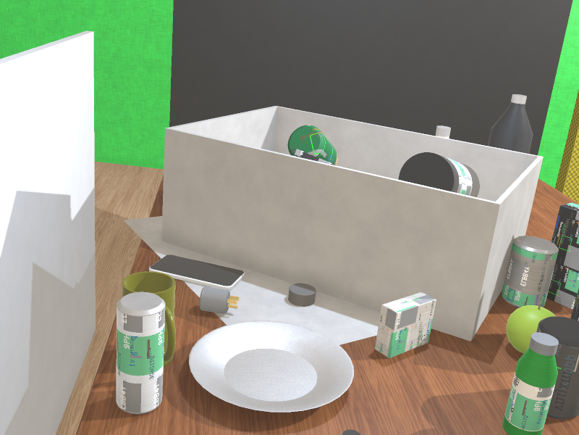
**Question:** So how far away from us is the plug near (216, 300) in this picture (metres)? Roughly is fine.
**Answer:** 0.97 m

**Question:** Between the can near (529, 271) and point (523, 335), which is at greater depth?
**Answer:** The can near (529, 271)

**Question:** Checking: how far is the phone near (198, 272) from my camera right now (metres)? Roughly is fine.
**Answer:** 1.10 m

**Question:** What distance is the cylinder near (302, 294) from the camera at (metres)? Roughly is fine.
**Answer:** 1.03 m

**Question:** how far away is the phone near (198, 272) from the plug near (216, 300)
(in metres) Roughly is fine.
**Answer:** 0.14 m

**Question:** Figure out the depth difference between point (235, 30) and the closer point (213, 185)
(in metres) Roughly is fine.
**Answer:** 0.68 m

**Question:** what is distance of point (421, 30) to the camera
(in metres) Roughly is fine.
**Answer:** 1.87 m

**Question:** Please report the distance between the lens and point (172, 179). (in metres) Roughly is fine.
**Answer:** 1.19 m

